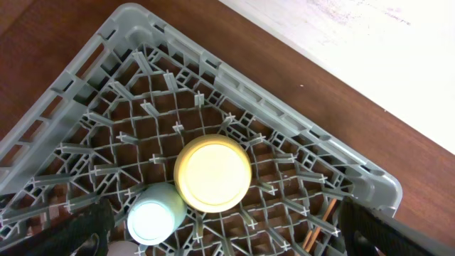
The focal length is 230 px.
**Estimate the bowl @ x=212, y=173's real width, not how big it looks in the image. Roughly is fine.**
Looks like 11 cm.

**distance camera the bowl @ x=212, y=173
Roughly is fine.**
Depth: 31 cm.

